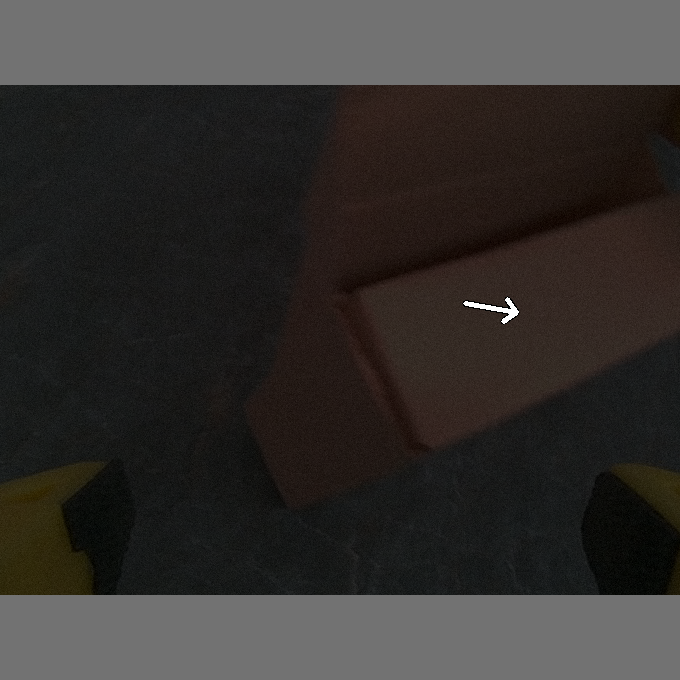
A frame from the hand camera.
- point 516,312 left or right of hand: Right
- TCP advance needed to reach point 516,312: 65 millimeters
